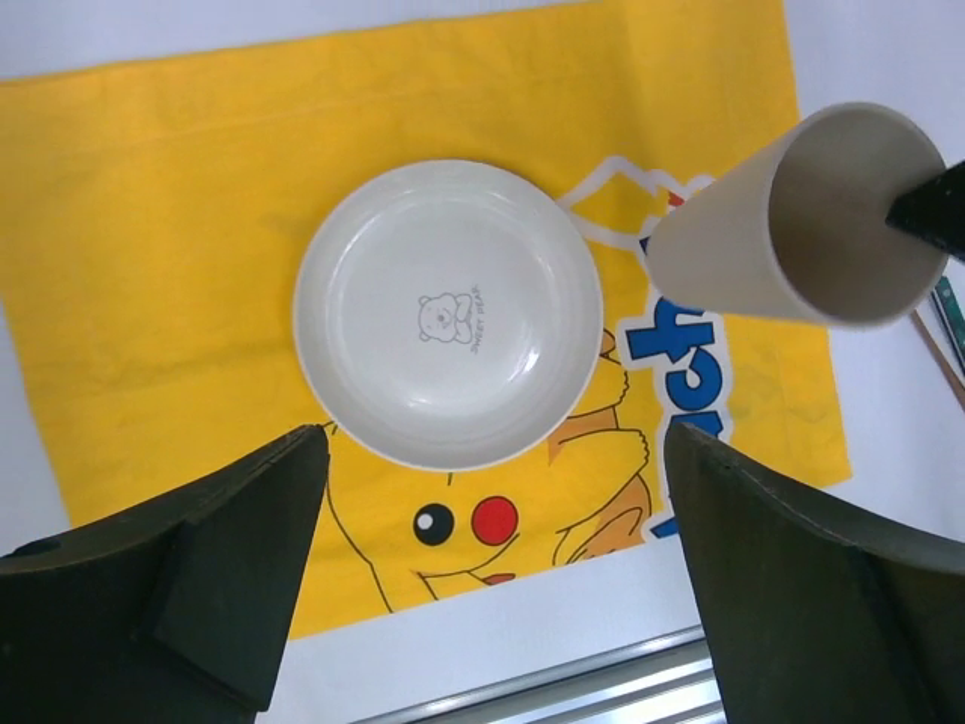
> Is the 40 cm opening of the gripper wide enough for the round white plate located at (450, 300)? Yes or no?
yes
> which direction does the cup located at (786, 240) have to move sideways to be centered in the pic?
left
> Horizontal direction for moving the cup located at (786, 240) to the round white plate located at (450, 300)? (left/right)
left
